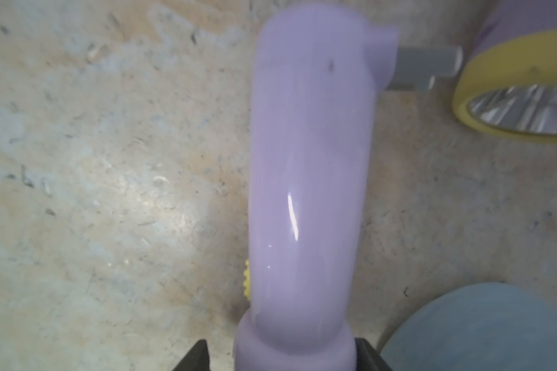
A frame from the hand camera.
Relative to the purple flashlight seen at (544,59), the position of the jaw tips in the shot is lower.
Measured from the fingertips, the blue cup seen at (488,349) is 8.0 centimetres away.
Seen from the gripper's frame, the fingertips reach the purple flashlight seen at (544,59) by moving 6.1 centimetres to the right, 9.5 centimetres up and 0.1 centimetres forward.
